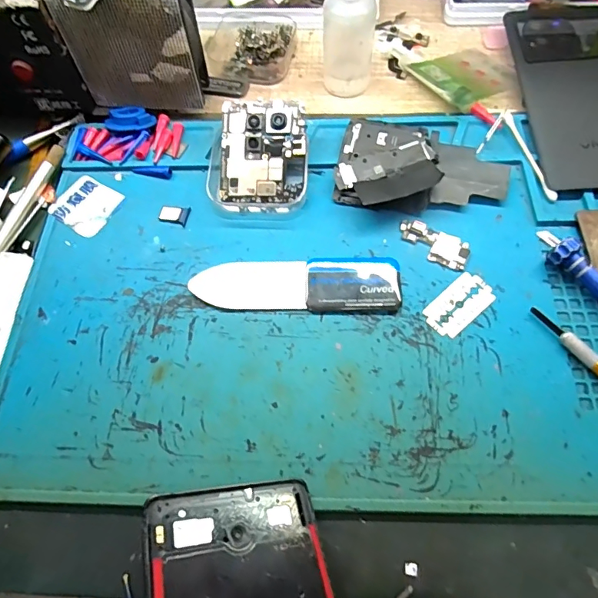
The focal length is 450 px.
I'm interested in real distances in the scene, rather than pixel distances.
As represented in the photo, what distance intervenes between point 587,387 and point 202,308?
0.211m

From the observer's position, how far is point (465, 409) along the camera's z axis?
230 millimetres

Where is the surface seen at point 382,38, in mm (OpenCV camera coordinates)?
(67, -209, 360)

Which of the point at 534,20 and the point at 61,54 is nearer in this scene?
the point at 61,54

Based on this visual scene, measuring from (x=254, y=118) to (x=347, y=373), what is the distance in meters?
0.170

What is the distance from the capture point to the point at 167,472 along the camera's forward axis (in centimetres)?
22.3

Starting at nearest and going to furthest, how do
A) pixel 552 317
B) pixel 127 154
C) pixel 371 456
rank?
pixel 371 456 → pixel 552 317 → pixel 127 154

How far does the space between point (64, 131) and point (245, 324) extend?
0.200m

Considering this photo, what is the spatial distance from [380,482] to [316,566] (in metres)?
0.049

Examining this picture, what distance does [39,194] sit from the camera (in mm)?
298

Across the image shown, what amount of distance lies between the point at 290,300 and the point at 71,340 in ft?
0.417

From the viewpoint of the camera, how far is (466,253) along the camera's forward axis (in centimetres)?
26.6

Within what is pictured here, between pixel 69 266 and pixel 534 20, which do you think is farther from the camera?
pixel 534 20

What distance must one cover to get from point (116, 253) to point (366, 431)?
0.186m

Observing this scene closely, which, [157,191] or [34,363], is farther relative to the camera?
[157,191]

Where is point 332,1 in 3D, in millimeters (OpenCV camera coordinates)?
(21, -190, 287)

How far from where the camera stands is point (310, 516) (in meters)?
0.205

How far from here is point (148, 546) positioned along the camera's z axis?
0.571 feet

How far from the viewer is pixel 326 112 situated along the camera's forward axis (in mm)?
328

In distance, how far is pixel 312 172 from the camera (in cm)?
29.9

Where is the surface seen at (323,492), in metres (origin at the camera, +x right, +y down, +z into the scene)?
(0.012, 0.093, 0.216)

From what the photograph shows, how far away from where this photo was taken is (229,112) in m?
0.289

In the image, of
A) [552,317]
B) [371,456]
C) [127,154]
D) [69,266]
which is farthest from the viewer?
[127,154]
